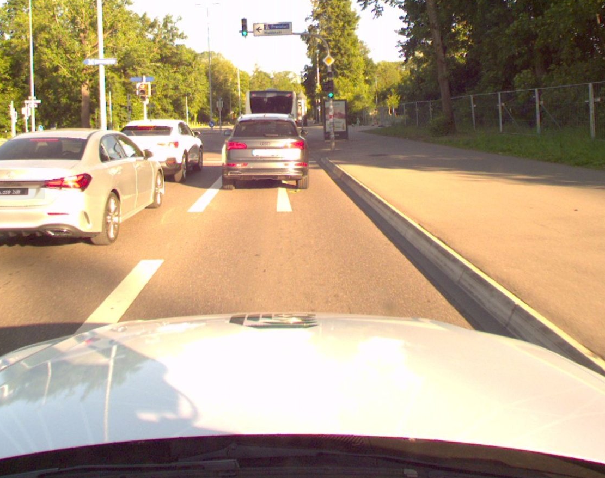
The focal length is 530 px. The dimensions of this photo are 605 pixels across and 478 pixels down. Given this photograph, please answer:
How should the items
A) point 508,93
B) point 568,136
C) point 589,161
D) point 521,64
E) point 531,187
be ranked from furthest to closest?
point 508,93
point 521,64
point 568,136
point 589,161
point 531,187

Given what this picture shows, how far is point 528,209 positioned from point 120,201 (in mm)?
5455

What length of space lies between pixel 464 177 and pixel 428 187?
1.40 metres

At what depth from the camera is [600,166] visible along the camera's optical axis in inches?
458

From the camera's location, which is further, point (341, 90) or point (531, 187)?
point (341, 90)

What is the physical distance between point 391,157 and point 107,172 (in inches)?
452

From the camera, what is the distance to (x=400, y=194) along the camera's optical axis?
30.4ft

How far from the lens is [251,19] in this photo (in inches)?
860

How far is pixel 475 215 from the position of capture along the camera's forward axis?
7221 mm

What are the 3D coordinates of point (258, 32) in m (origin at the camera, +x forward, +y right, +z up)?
(22.11, -1.94, 8.92)

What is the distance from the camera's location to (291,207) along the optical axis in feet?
30.1

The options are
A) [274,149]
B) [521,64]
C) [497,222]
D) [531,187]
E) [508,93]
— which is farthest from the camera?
[508,93]

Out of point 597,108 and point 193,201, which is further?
point 597,108

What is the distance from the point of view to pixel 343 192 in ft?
35.9

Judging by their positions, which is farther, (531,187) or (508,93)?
(508,93)

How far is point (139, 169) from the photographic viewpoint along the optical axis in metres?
7.77

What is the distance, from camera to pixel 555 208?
739 centimetres

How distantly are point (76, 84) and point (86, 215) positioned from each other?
206 feet

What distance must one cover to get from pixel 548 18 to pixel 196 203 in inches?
722

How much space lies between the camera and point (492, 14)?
23976 millimetres

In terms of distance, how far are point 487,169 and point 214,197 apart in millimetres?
6211

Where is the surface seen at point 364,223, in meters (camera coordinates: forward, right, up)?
(7.82, 0.87, 0.25)

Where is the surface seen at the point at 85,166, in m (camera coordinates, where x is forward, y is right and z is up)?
(6.03, -2.55, 0.81)
